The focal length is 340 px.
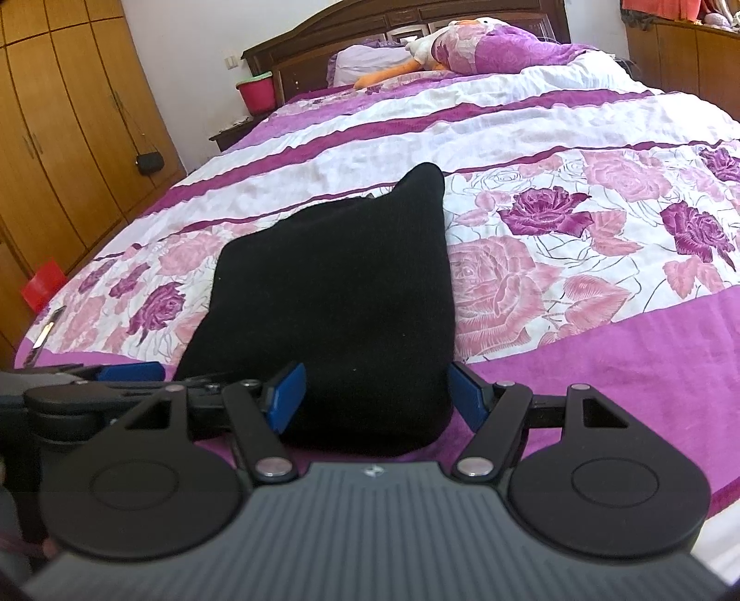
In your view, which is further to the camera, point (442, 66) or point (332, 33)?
point (332, 33)

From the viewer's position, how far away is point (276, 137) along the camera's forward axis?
1.051 meters

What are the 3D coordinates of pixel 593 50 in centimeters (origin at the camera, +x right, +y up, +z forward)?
(64.1, 68.5, 67.6)

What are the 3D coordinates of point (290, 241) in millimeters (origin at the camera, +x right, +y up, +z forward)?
(-67, 34, 267)

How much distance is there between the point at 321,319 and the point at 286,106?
1802mm

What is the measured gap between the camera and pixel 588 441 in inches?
2.21

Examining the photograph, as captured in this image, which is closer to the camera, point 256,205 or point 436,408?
point 436,408

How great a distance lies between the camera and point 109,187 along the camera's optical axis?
66.34 inches

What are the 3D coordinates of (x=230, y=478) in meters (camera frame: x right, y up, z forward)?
(-0.025, -0.034, 0.049)

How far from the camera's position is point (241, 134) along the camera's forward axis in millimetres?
1887

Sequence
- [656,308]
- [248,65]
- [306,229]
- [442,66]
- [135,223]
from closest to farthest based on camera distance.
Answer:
[656,308] < [306,229] < [135,223] < [442,66] < [248,65]

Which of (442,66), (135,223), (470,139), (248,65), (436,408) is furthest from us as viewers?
(248,65)

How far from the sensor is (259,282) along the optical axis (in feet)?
0.802

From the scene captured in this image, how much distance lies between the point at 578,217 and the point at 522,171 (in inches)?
4.65

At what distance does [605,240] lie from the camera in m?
0.235

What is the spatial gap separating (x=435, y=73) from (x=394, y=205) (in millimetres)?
1211

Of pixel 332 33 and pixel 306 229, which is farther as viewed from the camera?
pixel 332 33

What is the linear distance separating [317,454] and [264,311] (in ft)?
0.338

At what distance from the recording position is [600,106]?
0.474 meters

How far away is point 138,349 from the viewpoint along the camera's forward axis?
0.297 metres

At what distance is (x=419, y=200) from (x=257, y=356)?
15.2cm

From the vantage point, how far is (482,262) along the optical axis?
0.856ft

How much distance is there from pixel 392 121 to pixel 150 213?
2.279 ft
